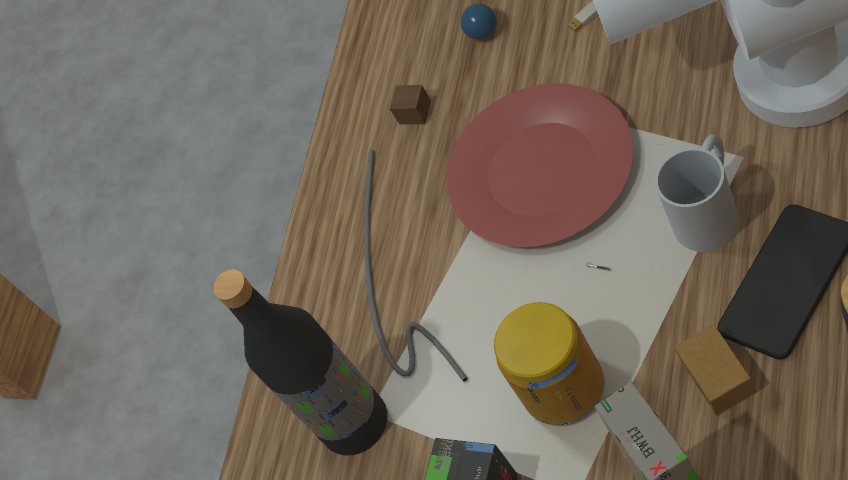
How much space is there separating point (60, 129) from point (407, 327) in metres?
1.817

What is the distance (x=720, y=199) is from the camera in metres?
1.518

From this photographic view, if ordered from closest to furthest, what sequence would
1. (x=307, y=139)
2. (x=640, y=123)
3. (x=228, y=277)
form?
(x=228, y=277), (x=640, y=123), (x=307, y=139)

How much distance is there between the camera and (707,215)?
1.523 metres

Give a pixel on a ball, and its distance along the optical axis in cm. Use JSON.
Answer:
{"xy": [478, 21], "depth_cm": 178.7}

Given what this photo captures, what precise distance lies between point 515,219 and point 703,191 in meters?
0.203

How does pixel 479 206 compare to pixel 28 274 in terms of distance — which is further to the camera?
pixel 28 274

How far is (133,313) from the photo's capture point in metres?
2.952

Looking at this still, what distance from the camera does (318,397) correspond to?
1490mm

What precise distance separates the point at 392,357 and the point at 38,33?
2.071 metres

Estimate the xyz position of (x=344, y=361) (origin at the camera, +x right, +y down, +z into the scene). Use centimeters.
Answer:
(-7.7, 11.8, 151.3)

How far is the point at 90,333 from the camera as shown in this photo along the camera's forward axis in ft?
9.721

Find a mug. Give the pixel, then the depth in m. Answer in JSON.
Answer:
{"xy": [694, 185], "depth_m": 1.592}

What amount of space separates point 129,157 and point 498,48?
1.520 meters

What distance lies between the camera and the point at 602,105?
5.567 feet

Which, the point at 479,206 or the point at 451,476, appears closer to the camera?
the point at 451,476

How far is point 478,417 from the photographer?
5.152 ft

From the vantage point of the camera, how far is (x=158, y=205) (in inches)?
120.85

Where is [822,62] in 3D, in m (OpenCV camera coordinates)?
(0.404, -0.180, 1.576)
